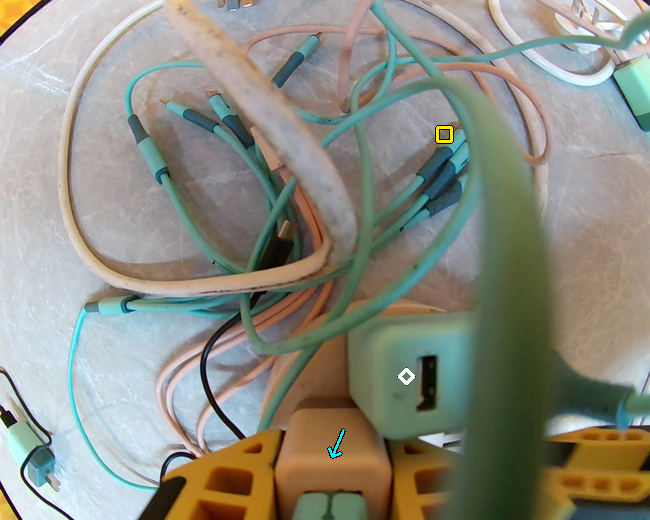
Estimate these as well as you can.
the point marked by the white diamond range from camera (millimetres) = 66
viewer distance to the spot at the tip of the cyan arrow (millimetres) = 63
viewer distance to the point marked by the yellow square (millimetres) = 138
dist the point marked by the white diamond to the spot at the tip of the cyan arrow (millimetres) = 23
